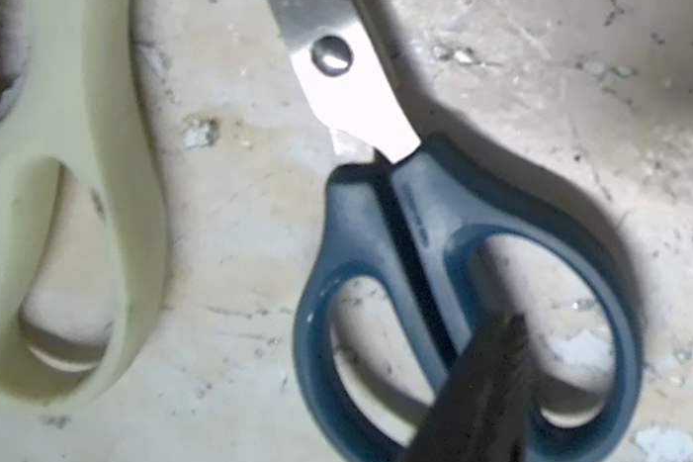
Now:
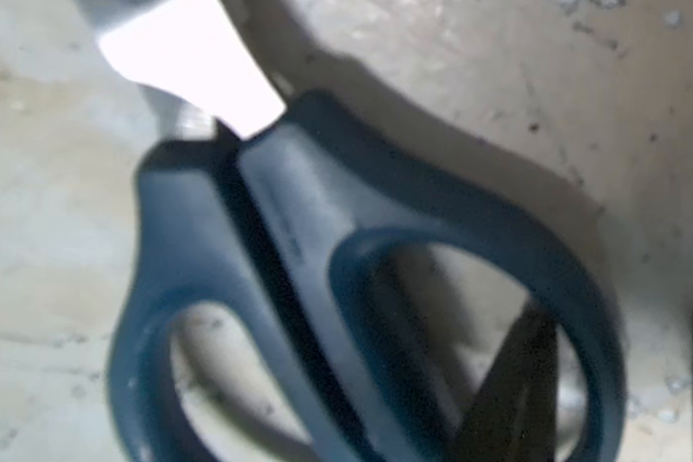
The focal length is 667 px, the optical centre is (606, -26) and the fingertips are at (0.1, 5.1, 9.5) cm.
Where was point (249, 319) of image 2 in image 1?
[390, 288]
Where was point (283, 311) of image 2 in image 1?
[413, 281]
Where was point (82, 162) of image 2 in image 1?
[281, 182]
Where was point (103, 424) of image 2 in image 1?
[272, 380]
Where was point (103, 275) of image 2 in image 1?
[285, 264]
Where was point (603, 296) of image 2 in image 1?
[627, 282]
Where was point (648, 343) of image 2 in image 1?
[659, 321]
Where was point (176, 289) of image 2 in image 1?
[344, 265]
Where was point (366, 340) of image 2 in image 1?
[467, 303]
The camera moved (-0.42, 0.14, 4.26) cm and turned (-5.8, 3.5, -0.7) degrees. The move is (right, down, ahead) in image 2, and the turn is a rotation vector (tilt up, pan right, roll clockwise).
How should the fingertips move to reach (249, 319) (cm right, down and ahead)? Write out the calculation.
Same point in image 1: (390, 288)
Lens distortion: small
Corrected for the turn = (390, 288) rotated by (5.8, -3.5, 0.7) degrees = (351, 212)
Disparity in y = 212 - 319 = -107 px
Pixels from centre = 212 - (-26) = 238 px
Depth = (focal length · move down - pixels from centre · move ahead) / disparity = (667 · 0.14 - 238 · 4.26) / (-107) = (93.38 - 1013.88) / (-107) = -920.5 / (-107) = 8.6 cm
Right of the camera ≈ -4.6 cm
Down from the camera ≈ 4.2 cm
Offset = (right, down, depth) - fingertips = (-4.6, 4.2, 8.6) - (0.1, 5.1, 9.5) = (-4.7, -0.9, -0.9) cm
If I closed now, would that point be between the fingertips? maybe
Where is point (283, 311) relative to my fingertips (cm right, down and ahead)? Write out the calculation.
Same point in image 1: (413, 281)
Lens distortion: small
Corrected for the turn = (413, 281) rotated by (5.8, -3.5, 0.7) degrees = (373, 205)
Disparity in y = 205 - 311 = -106 px
Pixels from centre = 205 - (-26) = 231 px
Depth = (focal length · move down - pixels from centre · move ahead) / disparity = (667 · 0.14 - 231 · 4.26) / (-106) = (93.38 - 984.06) / (-106) = -890.68 / (-106) = 8.4 cm
Right of the camera ≈ -4.1 cm
Down from the camera ≈ 4.0 cm
Offset = (right, down, depth) - fingertips = (-4.1, 4.0, 8.4) - (0.1, 5.1, 9.5) = (-4.2, -1.1, -1.1) cm
If I closed now, would that point be between the fingertips? maybe
